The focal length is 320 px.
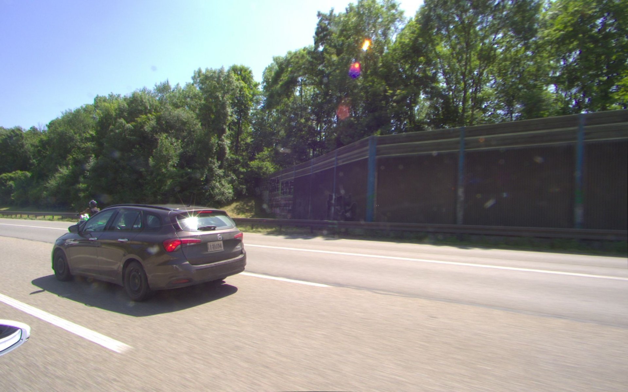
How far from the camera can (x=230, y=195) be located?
34888mm

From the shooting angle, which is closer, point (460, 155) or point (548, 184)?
point (548, 184)

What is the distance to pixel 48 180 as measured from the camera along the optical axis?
165 feet

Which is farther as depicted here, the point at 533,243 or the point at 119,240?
the point at 533,243

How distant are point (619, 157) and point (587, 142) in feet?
3.41

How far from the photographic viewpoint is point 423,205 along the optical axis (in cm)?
1465

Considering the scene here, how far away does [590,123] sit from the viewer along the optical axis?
11.7 meters

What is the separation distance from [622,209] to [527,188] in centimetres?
283

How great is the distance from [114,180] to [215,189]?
15.4m

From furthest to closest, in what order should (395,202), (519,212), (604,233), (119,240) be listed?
(395,202) → (519,212) → (604,233) → (119,240)

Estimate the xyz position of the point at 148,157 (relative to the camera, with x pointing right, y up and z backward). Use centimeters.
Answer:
(-1985, 513, -3831)

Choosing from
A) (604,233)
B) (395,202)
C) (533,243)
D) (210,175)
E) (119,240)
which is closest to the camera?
(119,240)

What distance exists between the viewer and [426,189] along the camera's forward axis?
1463 centimetres

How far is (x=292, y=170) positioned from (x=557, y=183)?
63.6 ft

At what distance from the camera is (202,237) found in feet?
15.4

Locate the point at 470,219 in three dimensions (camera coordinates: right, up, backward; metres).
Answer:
(6.60, -0.69, -13.63)

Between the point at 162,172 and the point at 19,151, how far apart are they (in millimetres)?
59350

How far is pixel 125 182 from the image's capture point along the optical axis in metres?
36.9

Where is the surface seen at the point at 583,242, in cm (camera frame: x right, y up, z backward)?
(977, -141, -1165)

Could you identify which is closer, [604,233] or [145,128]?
[604,233]

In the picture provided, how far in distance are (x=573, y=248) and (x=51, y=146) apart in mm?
75548

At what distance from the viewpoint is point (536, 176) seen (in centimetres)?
1243

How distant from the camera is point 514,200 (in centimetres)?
1278
